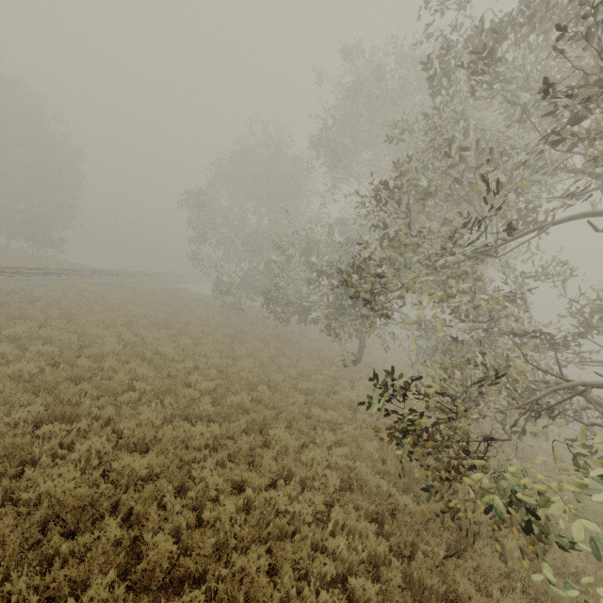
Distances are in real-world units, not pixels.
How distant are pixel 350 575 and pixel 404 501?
211cm

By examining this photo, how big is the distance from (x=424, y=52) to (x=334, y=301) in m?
13.3

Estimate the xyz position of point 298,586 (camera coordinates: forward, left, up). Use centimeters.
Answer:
(439, 5, -415)

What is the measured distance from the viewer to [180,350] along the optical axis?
43.1ft

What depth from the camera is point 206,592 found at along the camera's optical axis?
4.05 metres

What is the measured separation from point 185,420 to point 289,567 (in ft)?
15.6

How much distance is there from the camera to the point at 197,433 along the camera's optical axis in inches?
289

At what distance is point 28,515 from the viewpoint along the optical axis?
4.18 m

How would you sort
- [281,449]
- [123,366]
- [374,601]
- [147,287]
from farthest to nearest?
[147,287]
[123,366]
[281,449]
[374,601]

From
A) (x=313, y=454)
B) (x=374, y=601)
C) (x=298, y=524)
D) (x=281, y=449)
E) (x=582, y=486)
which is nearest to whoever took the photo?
(x=582, y=486)

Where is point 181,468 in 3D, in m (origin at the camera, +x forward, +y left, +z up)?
(5.91, 2.36, -3.28)

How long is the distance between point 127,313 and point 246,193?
15565 mm

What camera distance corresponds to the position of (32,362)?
26.6 feet

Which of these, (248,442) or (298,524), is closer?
(298,524)

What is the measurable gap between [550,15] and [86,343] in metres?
16.4

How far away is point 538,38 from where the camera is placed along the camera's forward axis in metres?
6.66

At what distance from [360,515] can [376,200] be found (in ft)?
22.8

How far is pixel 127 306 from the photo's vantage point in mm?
19891

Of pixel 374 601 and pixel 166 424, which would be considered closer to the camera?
pixel 374 601

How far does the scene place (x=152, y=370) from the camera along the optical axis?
10.3 metres

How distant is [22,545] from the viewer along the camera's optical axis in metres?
4.05

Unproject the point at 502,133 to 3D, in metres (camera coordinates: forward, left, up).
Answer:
(8.25, -5.50, 4.60)
